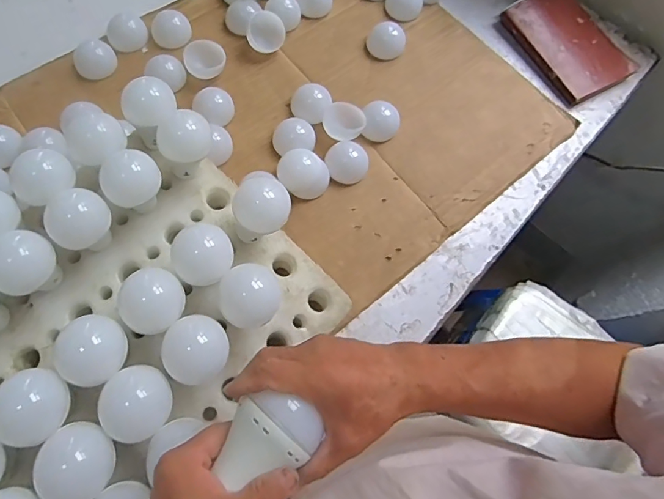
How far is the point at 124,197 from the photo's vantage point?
0.47 m

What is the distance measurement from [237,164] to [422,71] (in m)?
0.36

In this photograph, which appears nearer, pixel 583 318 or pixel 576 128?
pixel 576 128

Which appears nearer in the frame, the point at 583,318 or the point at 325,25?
the point at 325,25

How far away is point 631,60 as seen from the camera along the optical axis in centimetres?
82.7

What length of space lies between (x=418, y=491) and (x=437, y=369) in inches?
3.34

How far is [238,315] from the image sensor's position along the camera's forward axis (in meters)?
0.45

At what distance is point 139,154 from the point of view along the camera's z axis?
481 millimetres

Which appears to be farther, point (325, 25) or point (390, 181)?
point (325, 25)

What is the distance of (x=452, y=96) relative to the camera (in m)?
0.76

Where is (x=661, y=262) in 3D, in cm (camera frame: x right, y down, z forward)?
(66.4, 1.7, 103.4)

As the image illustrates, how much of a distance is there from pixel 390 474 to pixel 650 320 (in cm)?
78.5

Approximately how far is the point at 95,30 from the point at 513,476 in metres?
0.82

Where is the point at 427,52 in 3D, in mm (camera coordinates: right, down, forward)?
(160, -339, 763)

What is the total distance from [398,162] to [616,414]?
426 millimetres

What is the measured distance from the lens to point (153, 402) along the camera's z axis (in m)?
0.42

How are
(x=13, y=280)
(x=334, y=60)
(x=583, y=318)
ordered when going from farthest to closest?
(x=583, y=318)
(x=334, y=60)
(x=13, y=280)

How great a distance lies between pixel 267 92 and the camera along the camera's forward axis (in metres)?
0.71

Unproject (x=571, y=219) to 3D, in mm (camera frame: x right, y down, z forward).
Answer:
(645, -94, 1335)

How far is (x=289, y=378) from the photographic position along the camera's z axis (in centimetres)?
33.6

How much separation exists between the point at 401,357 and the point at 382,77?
0.53m

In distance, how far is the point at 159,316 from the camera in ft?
1.45

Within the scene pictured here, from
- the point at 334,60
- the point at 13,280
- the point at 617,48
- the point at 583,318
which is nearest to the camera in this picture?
the point at 13,280
